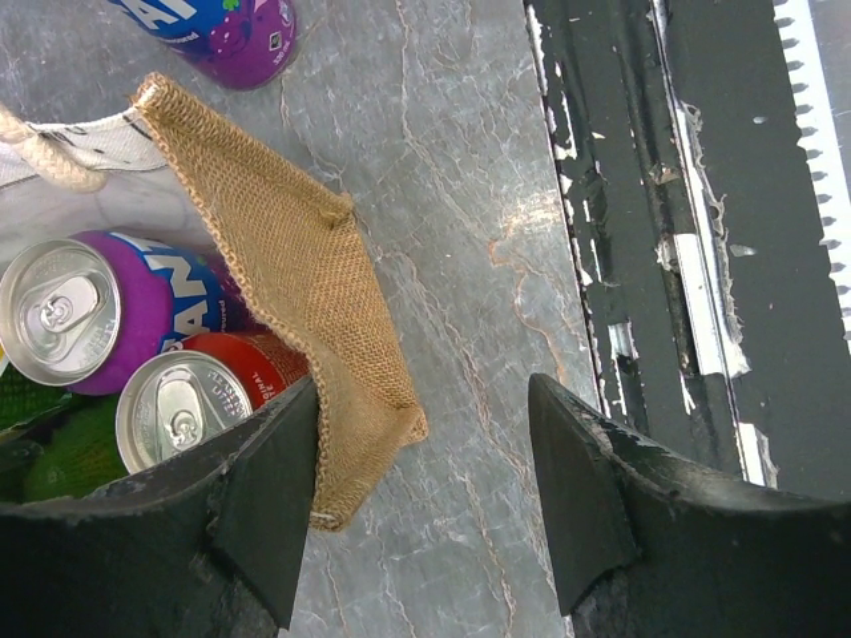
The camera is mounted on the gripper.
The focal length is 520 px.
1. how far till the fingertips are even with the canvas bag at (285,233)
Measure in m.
0.080m
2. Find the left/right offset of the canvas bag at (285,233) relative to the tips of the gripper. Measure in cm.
left by 5.7cm
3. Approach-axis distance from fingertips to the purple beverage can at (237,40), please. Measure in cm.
18.9cm
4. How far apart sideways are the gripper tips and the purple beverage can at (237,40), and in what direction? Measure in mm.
left by 93mm
